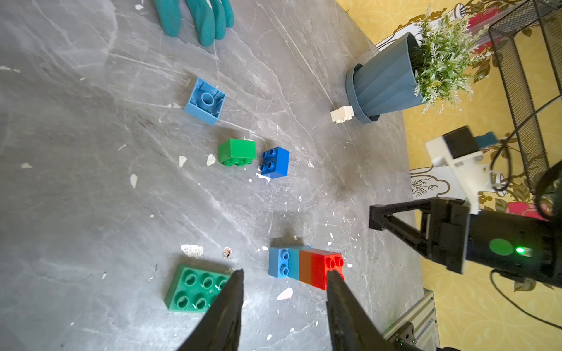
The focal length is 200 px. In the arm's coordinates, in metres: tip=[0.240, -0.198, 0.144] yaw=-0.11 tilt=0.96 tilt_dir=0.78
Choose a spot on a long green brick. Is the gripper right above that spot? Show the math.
Long green brick: at (195, 287)
Where the gripper would land: (191, 249)
Gap right in the picture ≈ -0.001 m
Gap up in the picture ≈ -0.027 m
Picture right, in the arm's axes = (cos(yaw), sin(yaw)) = (cos(-0.11), sin(-0.11)) = (0.994, -0.110)
Picture up, in the arm's axes = (-sin(yaw), cos(yaw)) = (0.110, 0.994)
Move = gap right · picture right + gap up · picture up = -0.001 · (0.994, -0.110) + (-0.027) · (0.110, 0.994) = (-0.004, -0.027) m
Target = tip + move = (0.240, -0.198) + (-0.004, -0.027) = (0.236, -0.225) m
Length of the move = √((-0.004)² + (-0.027)²) = 0.027 m
Lined up (within 0.02 m)? 0.027 ≥ 0.02, so no
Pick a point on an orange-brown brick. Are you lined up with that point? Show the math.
Orange-brown brick: at (305, 267)
Where the gripper would land: (191, 249)
Gap right in the picture ≈ 0.110 m
Gap up in the picture ≈ -0.024 m
Picture right, in the arm's axes = (cos(yaw), sin(yaw)) = (cos(-0.11), sin(-0.11)) = (0.994, -0.110)
Picture up, in the arm's axes = (-sin(yaw), cos(yaw)) = (0.110, 0.994)
Move = gap right · picture right + gap up · picture up = 0.110 · (0.994, -0.110) + (-0.024) · (0.110, 0.994) = (0.107, -0.036) m
Target = tip + move = (0.240, -0.198) + (0.107, -0.036) = (0.347, -0.234) m
Length of the move = √(0.107² + (-0.036)²) = 0.113 m
Lined up (within 0.02 m)? 0.113 ≥ 0.02, so no
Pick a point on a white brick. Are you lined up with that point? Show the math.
White brick: at (342, 115)
Where the gripper would land: (191, 249)
Gap right in the picture ≈ 0.244 m
Gap up in the picture ≈ 0.206 m
Picture right, in the arm's axes = (cos(yaw), sin(yaw)) = (cos(-0.11), sin(-0.11)) = (0.994, -0.110)
Picture up, in the arm's axes = (-sin(yaw), cos(yaw)) = (0.110, 0.994)
Move = gap right · picture right + gap up · picture up = 0.244 · (0.994, -0.110) + 0.206 · (0.110, 0.994) = (0.265, 0.178) m
Target = tip + move = (0.240, -0.198) + (0.265, 0.178) = (0.505, -0.020) m
Length of the move = √(0.265² + 0.178²) = 0.319 m
Lined up (within 0.02 m)? 0.319 ≥ 0.02, so no
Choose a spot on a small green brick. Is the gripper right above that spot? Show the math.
Small green brick: at (237, 151)
Where the gripper would land: (191, 249)
Gap right in the picture ≈ 0.027 m
Gap up in the picture ≈ 0.093 m
Picture right, in the arm's axes = (cos(yaw), sin(yaw)) = (cos(-0.11), sin(-0.11)) = (0.994, -0.110)
Picture up, in the arm's axes = (-sin(yaw), cos(yaw)) = (0.110, 0.994)
Move = gap right · picture right + gap up · picture up = 0.027 · (0.994, -0.110) + 0.093 · (0.110, 0.994) = (0.037, 0.089) m
Target = tip + move = (0.240, -0.198) + (0.037, 0.089) = (0.277, -0.109) m
Length of the move = √(0.037² + 0.089²) = 0.096 m
Lined up (within 0.02 m)? 0.096 ≥ 0.02, so no
